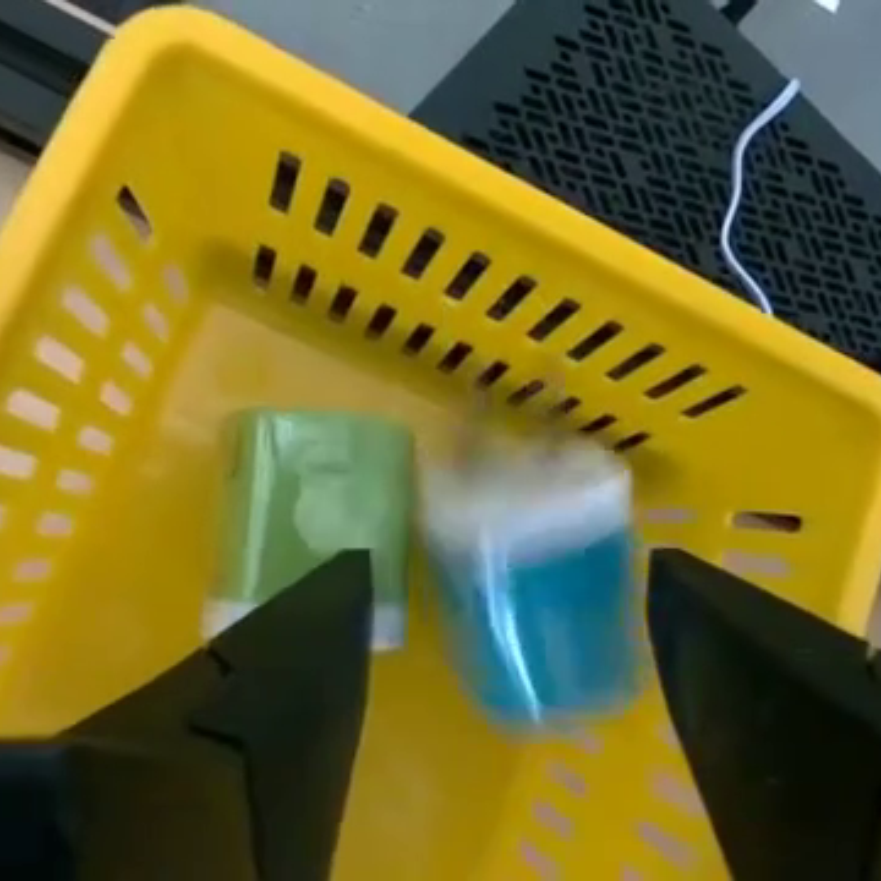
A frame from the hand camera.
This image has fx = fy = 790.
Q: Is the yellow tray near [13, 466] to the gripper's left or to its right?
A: Left
